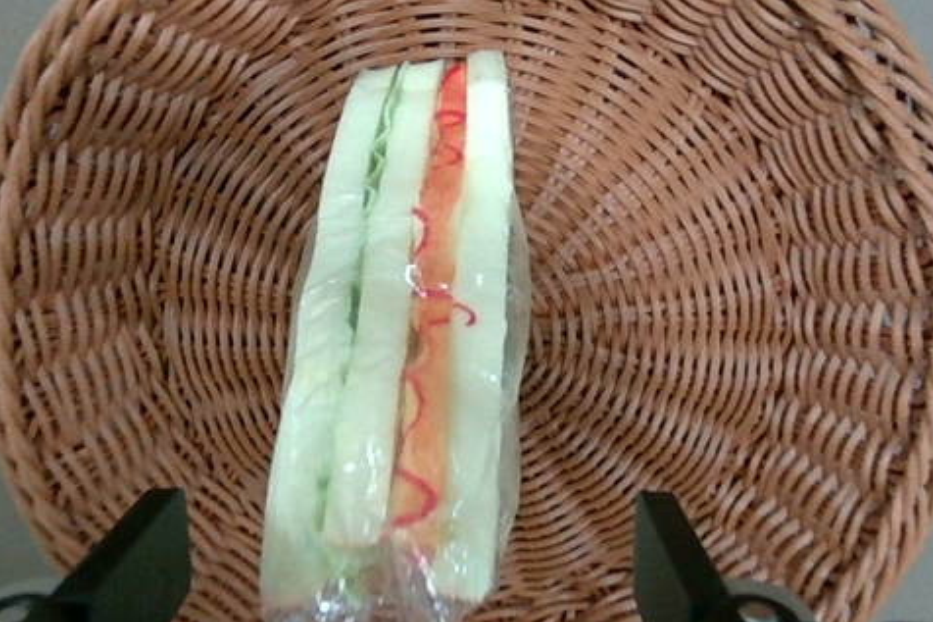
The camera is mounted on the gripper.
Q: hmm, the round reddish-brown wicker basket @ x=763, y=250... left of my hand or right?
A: Right
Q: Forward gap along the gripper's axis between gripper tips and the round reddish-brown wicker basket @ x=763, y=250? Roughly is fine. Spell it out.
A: Nine centimetres
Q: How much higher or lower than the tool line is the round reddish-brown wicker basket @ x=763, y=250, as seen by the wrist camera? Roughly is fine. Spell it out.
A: Four centimetres up
